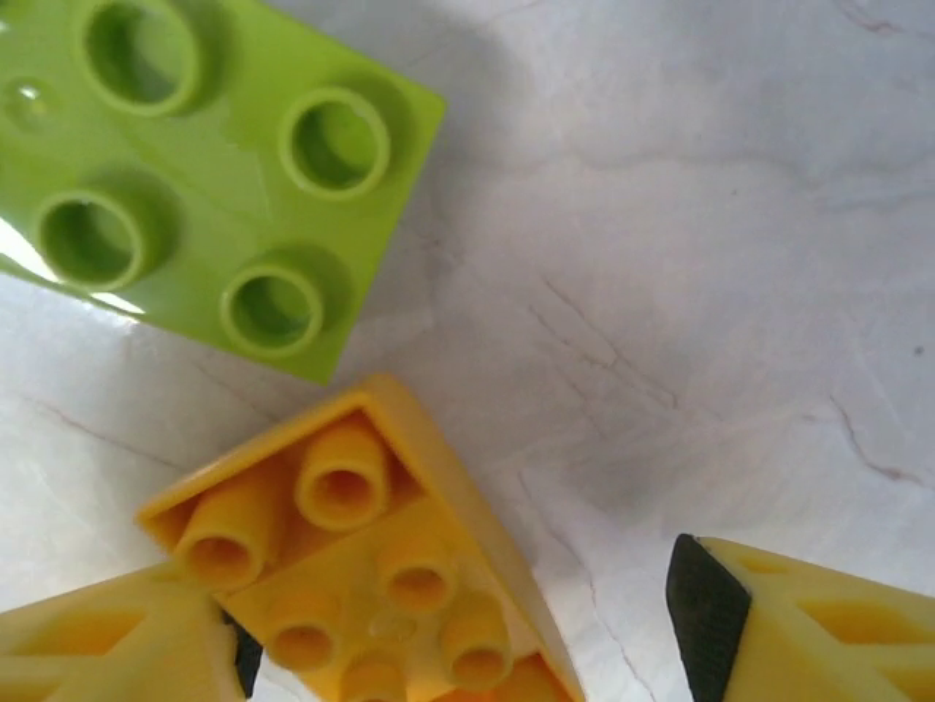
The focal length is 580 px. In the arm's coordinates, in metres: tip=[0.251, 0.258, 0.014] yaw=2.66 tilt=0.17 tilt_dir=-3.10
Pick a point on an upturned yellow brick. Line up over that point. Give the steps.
Upturned yellow brick: at (365, 585)
Where the gripper would land: (469, 569)
Offset right in the picture ≈ -0.015 m
Offset up in the picture ≈ 0.014 m, after correcting for the viewing angle (in raw pixels, the point is below the landing spot)
Picture right, in the arm's axes = (cos(yaw), sin(yaw)) = (cos(2.66), sin(2.66)) = (-0.886, 0.463)
Picture up, in the arm's axes = (-sin(yaw), cos(yaw)) = (-0.463, -0.886)
Move = offset right · picture right + offset up · picture up = -0.015 · (-0.886, 0.463) + 0.014 · (-0.463, -0.886) = (0.007, -0.019) m
Target = tip + move = (0.251, 0.258) + (0.007, -0.019) = (0.258, 0.239) m
Distance to move = √(0.007² + (-0.019)²) = 0.02025 m
Lined up to begin with (within 0.02 m)? 0.02025 ≥ 0.02, so no
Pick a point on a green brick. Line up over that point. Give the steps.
Green brick: at (205, 161)
Where the gripper would land: (469, 569)
Offset right in the picture ≈ -0.026 m
Offset up in the picture ≈ 0.064 m
Picture right, in the arm's axes = (cos(yaw), sin(yaw)) = (cos(2.66), sin(2.66)) = (-0.886, 0.463)
Picture up, in the arm's axes = (-sin(yaw), cos(yaw)) = (-0.463, -0.886)
Move = offset right · picture right + offset up · picture up = -0.026 · (-0.886, 0.463) + 0.064 · (-0.463, -0.886) = (-0.007, -0.069) m
Target = tip + move = (0.251, 0.258) + (-0.007, -0.069) = (0.244, 0.189) m
Distance to move = √((-0.007)² + (-0.069)²) = 0.069 m
Lined up to begin with (within 0.02 m)? 0.069 ≥ 0.02, so no
